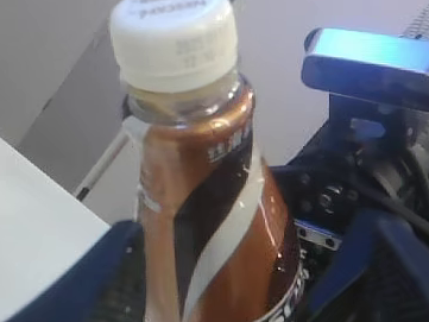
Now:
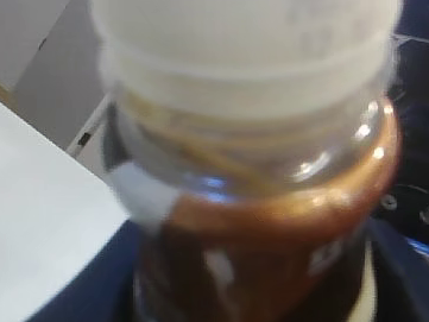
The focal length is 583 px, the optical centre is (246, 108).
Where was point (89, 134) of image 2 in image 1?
[88, 189]
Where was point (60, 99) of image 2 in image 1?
[61, 155]
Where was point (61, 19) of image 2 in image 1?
[66, 80]
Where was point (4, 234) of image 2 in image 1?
[17, 262]
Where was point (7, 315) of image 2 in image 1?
out of view
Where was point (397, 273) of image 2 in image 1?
on the gripper
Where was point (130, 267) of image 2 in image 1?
on the gripper
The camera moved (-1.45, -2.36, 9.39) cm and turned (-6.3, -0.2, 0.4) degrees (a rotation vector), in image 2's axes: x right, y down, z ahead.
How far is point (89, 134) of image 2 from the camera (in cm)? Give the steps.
In image 1: (88, 189)
Lens distortion: small
Without the rotation = (88, 189) rotated by (6.3, 0.2, -0.4) degrees = (92, 125)
Parallax in y = 125 - 134 = -9 px, too small to triangulate
Depth: about 163.7 cm
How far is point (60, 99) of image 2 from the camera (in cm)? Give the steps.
In image 1: (61, 155)
Lens distortion: small
Without the rotation = (61, 155) rotated by (6.3, 0.2, -0.4) degrees = (64, 92)
Parallax in y = 92 - 99 = -7 px, too small to triangulate
Depth: about 177.1 cm
